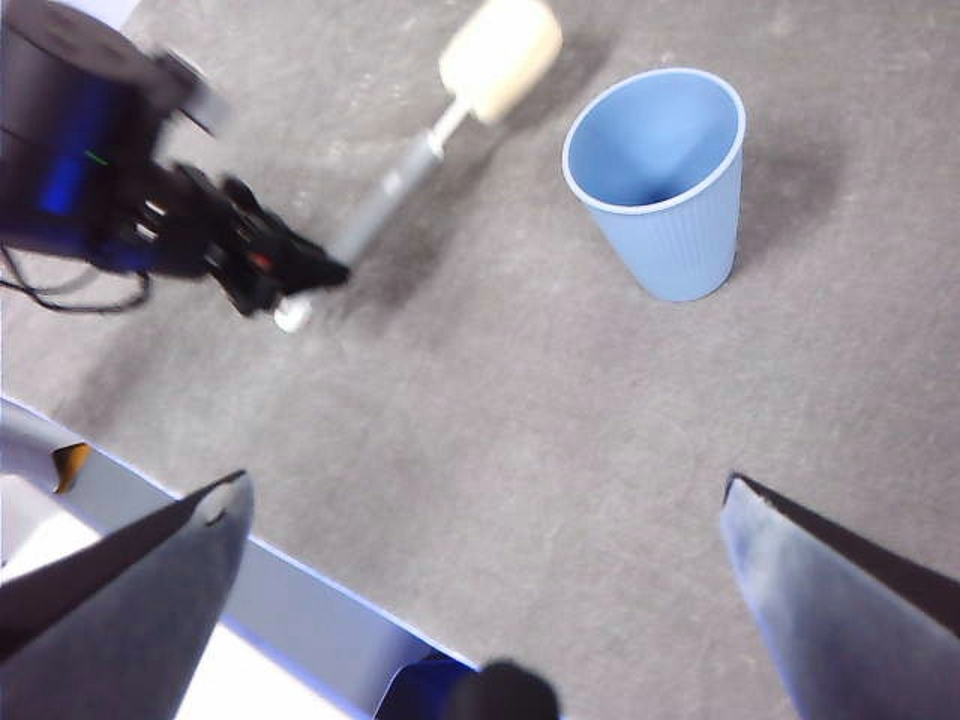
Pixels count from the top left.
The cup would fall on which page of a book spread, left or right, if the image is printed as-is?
Right
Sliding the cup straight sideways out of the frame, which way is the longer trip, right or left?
Left
